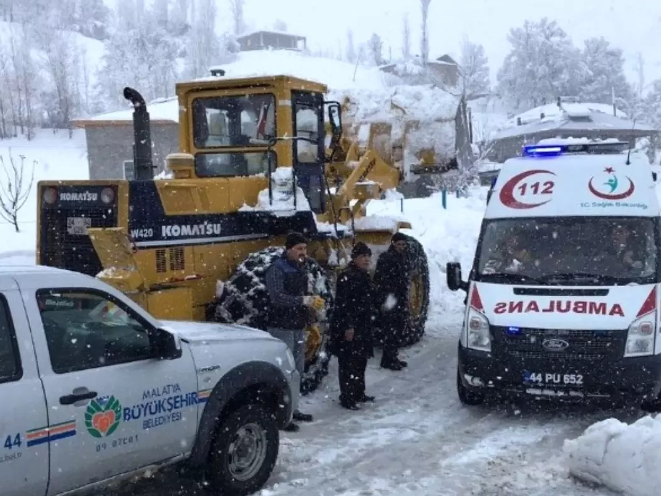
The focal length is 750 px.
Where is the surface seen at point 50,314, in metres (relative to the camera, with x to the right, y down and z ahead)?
(-1.52, 0.36, 4.10)

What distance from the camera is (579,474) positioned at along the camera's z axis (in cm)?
543

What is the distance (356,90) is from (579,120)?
118 feet

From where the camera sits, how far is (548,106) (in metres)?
53.1

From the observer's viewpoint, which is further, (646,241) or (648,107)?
(648,107)

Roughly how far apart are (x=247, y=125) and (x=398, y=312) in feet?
9.34

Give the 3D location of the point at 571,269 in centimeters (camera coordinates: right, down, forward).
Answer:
(233, 21, 726)

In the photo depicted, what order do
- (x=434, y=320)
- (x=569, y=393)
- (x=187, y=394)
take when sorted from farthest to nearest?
1. (x=434, y=320)
2. (x=569, y=393)
3. (x=187, y=394)

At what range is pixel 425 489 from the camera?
5.38 metres

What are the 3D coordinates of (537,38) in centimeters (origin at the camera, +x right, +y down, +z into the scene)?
(1766, -1788, 6423)

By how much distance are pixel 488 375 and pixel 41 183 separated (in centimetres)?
463

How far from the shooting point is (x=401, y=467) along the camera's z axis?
19.0ft

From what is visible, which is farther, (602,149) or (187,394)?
(602,149)

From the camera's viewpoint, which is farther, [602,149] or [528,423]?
[602,149]

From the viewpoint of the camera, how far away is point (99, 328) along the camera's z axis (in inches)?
173

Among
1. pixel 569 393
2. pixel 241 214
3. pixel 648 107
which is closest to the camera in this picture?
pixel 569 393

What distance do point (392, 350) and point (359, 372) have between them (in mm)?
1383

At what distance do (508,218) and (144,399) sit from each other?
15.3 ft

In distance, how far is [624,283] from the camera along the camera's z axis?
691 centimetres

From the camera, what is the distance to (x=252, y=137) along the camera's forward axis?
28.0ft

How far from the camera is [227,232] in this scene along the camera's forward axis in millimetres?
8007

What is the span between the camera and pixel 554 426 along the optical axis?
6682mm

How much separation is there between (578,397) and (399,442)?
1.62 meters
